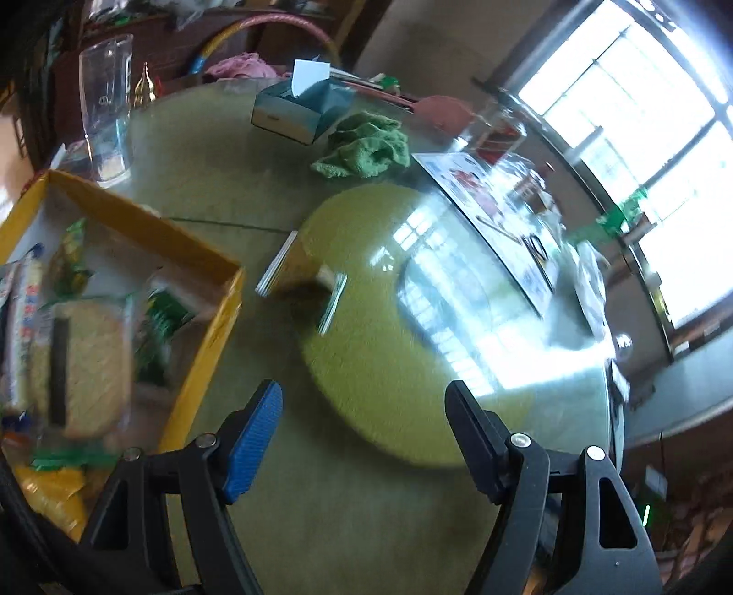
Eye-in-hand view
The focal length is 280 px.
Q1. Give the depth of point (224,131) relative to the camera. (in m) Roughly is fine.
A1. ~0.25 m

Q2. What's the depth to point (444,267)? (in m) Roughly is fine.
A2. ~0.30 m

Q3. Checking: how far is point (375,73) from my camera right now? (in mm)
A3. ~1300 mm

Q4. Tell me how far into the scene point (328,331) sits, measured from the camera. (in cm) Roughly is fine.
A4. ~21 cm

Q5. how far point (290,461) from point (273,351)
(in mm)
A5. ~83 mm

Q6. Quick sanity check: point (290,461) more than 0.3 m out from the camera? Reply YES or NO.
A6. NO

